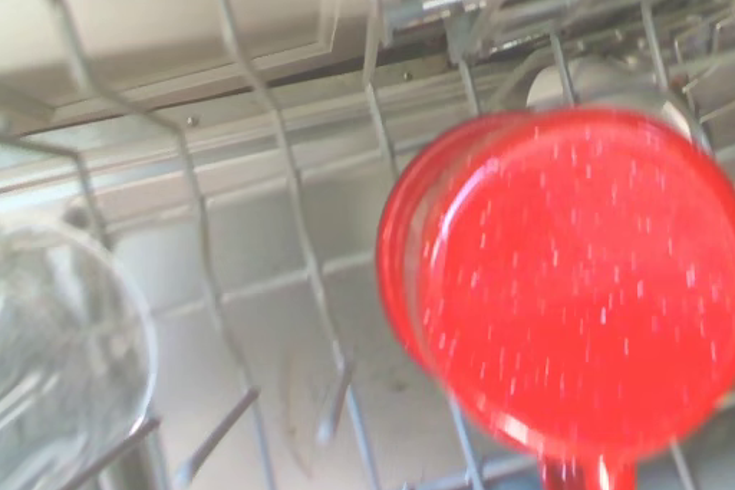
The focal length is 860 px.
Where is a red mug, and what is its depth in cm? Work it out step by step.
Pixel: (586, 289)
Edge pixels: (458, 400), (718, 167)
Size in pixels = √((718 - 458)² + (400 - 167)²) = 349 px
Real size ≈ 7.8 cm
Distance from the camera = focal length · real size / size in pixels = 860 · 7.8 / 349 = 19.2 cm
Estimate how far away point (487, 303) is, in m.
0.190
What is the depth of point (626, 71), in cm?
55.8
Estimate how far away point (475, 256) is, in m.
0.189
